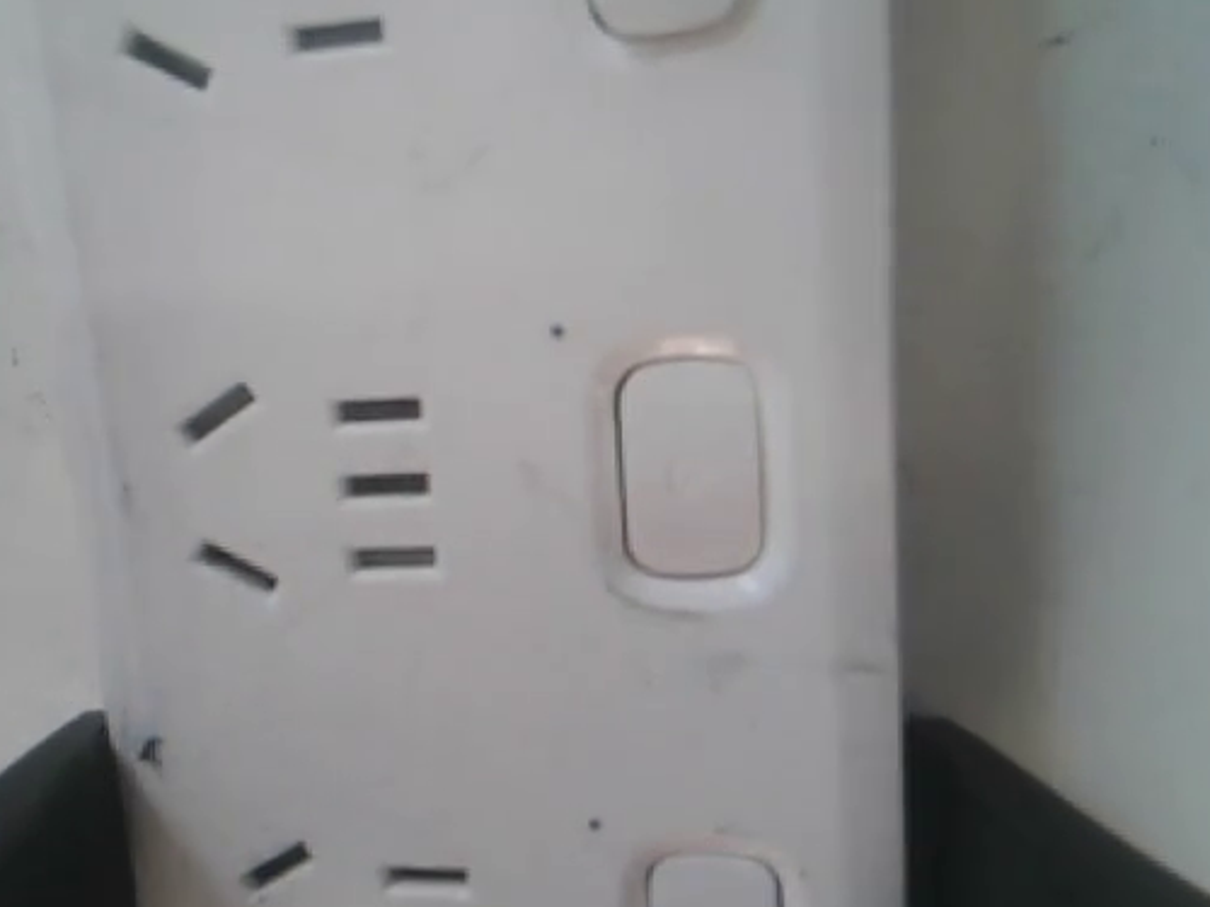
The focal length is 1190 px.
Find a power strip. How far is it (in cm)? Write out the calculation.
Location: (487, 257)
Edges: (110, 543), (892, 529)
Apparent size = sqrt((892 - 110)^2 + (543 - 529)^2) = 782 px
Physical size ≈ 6.0 cm
Depth = focal length * physical size / apparent size = 1190 * 6.0 / 782 = 9.1 cm
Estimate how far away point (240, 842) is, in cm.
9.9
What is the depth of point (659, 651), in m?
0.088
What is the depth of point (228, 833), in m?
0.099
